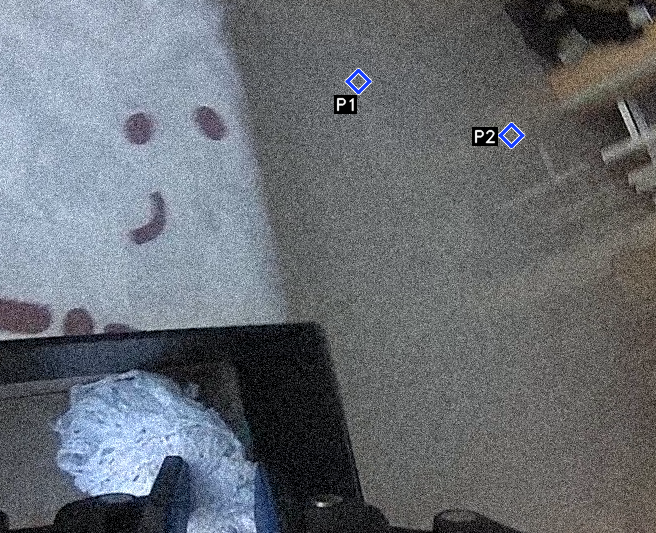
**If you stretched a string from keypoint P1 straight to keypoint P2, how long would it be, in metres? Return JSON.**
{"value_m": 0.517}

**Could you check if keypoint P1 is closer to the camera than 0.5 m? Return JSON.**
{"value": false}

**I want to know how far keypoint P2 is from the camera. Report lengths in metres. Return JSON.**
{"value_m": 1.191}

